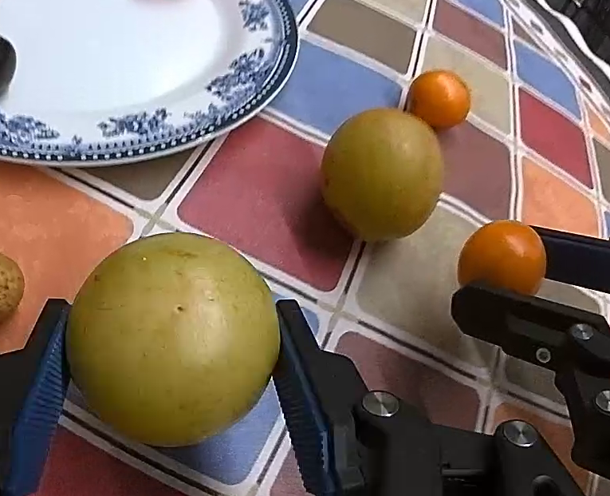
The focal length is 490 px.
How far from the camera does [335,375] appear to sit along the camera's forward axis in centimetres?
9.4

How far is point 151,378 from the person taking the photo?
0.085 m

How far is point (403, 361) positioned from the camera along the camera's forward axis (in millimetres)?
180

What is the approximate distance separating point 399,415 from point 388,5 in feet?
1.010

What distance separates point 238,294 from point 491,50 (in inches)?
12.66

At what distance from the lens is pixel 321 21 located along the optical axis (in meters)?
0.276

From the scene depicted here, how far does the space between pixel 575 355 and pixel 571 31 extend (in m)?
0.449

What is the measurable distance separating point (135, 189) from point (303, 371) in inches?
4.46

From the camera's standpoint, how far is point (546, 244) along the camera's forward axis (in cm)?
17.4

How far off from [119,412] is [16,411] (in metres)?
0.023

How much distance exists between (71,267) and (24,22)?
0.144m

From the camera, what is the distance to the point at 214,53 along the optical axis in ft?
0.738

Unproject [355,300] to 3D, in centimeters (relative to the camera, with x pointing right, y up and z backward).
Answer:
(1.9, -2.0, -18.6)

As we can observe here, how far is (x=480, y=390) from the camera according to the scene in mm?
185

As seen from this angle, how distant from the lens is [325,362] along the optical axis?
0.099 m

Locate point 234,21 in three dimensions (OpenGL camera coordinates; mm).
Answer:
(-34, 120, -240)

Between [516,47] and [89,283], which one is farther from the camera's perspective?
[516,47]

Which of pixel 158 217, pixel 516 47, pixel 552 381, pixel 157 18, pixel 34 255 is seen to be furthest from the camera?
pixel 516 47

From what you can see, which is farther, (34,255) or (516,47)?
(516,47)

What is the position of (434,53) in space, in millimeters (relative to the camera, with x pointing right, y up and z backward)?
(91, 122, -299)

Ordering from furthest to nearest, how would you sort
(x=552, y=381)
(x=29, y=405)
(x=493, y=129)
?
(x=493, y=129)
(x=552, y=381)
(x=29, y=405)

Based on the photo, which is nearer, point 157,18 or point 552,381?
point 552,381

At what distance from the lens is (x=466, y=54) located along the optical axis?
315 millimetres
